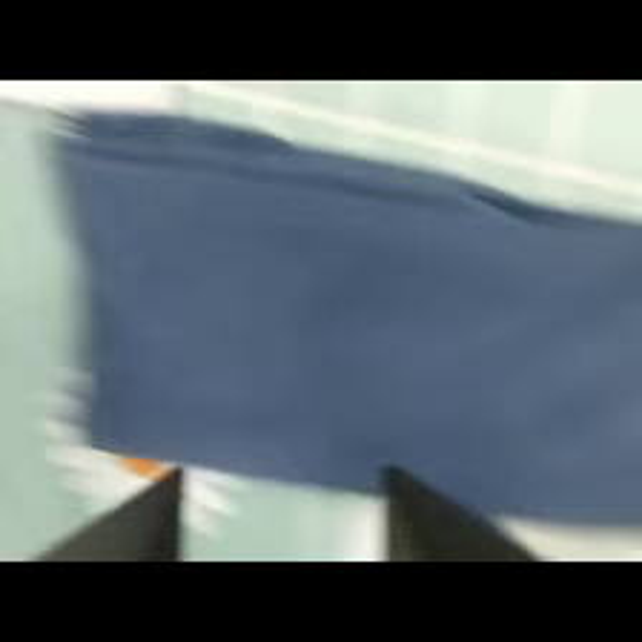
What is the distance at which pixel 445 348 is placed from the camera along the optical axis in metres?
0.394

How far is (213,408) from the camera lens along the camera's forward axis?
0.422 meters

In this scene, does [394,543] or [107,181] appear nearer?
[394,543]

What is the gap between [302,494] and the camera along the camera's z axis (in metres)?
0.437

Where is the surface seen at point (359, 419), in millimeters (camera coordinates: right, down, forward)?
(51, 40, 411)

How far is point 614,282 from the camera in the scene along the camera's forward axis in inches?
14.66

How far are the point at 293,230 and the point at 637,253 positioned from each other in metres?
0.193

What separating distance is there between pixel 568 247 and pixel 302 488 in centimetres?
22.0

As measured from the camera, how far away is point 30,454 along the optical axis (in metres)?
0.463

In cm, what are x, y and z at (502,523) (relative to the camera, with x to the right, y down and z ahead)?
(14.3, 10.6, 41.8)

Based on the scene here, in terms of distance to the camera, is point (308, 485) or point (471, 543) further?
point (308, 485)

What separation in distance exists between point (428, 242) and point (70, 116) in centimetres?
22.9

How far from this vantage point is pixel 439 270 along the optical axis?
0.384 metres

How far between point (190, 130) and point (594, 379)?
11.04 inches

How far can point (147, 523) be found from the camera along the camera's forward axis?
155mm

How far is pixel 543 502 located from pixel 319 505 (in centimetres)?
14.0

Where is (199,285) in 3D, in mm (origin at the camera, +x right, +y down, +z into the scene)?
(-49, -44, 407)

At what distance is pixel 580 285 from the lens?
0.375 m

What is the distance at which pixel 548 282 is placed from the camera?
1.237ft

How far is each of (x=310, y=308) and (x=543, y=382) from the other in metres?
0.145
